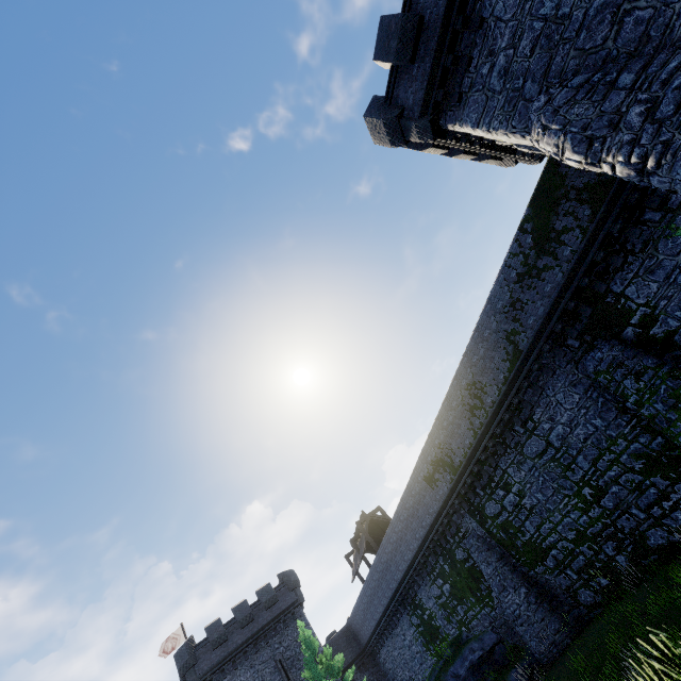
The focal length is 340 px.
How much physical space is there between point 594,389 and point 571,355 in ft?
5.04

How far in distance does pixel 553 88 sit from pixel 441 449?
16976 millimetres

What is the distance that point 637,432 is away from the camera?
12789mm

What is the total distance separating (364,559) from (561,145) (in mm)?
33703

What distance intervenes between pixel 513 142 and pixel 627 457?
1303 centimetres

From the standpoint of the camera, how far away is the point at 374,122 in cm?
1422

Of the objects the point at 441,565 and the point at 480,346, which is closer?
the point at 480,346

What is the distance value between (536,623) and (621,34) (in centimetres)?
2281

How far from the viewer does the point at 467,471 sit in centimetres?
1884

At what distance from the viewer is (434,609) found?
24.4m

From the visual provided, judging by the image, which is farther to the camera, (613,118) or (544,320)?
(544,320)

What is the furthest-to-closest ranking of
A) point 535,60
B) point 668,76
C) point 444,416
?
1. point 444,416
2. point 535,60
3. point 668,76

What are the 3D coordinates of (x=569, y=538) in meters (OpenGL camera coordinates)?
(10.56, -9.14, -15.68)

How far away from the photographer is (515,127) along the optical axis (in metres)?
11.0

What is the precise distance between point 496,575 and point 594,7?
23.3 m

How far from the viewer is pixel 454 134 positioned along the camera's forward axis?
13477 mm

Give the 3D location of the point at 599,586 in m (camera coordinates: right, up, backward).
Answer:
(11.50, -10.93, -15.11)

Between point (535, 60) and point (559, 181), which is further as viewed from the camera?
point (559, 181)

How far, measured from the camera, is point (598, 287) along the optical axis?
1264cm

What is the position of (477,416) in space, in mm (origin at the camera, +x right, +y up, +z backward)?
(7034, -3914, -17516)

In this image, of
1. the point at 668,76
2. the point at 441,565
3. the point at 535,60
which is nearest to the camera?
the point at 668,76

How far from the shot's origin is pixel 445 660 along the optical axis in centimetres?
1894

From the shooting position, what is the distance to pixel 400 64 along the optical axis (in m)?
13.0
